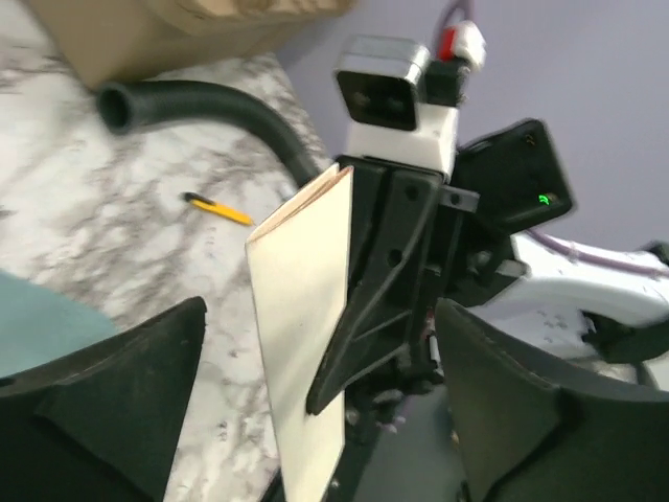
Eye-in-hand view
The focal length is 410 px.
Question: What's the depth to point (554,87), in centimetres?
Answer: Approximately 65.0 centimetres.

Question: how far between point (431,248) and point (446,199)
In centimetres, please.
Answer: ~3.4 centimetres

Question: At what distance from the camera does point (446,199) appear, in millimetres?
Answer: About 215 millimetres from the camera.

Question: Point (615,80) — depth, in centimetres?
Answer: The camera is 61.6 centimetres from point (615,80).

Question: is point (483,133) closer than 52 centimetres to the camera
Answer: No.

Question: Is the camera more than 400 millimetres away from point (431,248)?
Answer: No.

